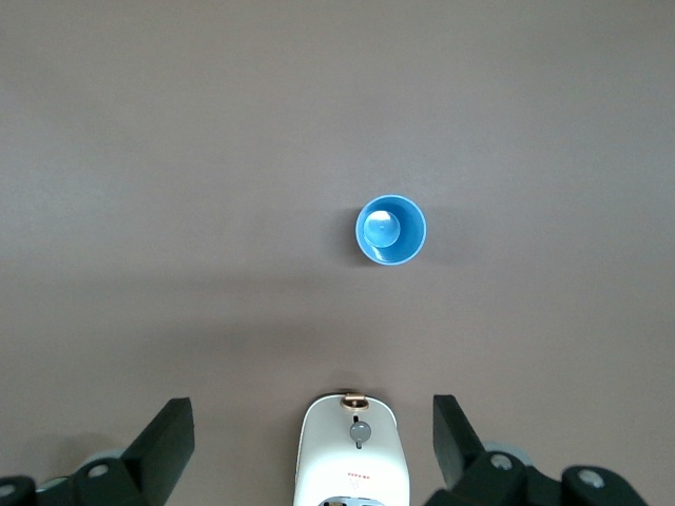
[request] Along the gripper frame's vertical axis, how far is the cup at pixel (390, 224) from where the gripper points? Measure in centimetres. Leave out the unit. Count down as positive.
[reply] -5.5
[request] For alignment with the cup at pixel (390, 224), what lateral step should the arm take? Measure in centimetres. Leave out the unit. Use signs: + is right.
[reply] 8.5
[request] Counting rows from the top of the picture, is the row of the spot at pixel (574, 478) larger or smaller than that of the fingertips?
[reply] larger
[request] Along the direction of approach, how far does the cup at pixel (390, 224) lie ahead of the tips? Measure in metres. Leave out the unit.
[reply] 0.415
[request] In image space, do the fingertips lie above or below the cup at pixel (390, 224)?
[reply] below
